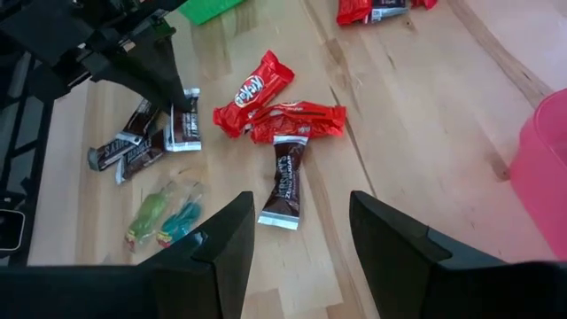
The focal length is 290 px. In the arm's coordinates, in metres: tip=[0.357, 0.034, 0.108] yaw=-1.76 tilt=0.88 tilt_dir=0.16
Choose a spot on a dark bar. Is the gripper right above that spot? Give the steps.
Dark bar: pixel (285, 181)
Spot straight below the gripper: (356, 247)
Error right in the picture: about -0.046 m
Error up in the picture: about 0.051 m
Picture right, in the arm's axes = (cos(yaw), sin(yaw)) = (cos(-1.76), sin(-1.76)) = (-0.188, -0.982)
Picture up, in the arm's axes = (-sin(yaw), cos(yaw)) = (0.982, -0.188)
Move = error right * picture right + error up * picture up = -0.046 * (-0.188, -0.982) + 0.051 * (0.982, -0.188) = (0.059, 0.036) m
Goal = tip + move = (0.357, 0.034) + (0.059, 0.036) = (0.416, 0.070) m
Distance to move = sqrt(0.059^2 + 0.036^2) = 0.069 m
Lined up (within 0.02 m)? 0.069 >= 0.02, so no
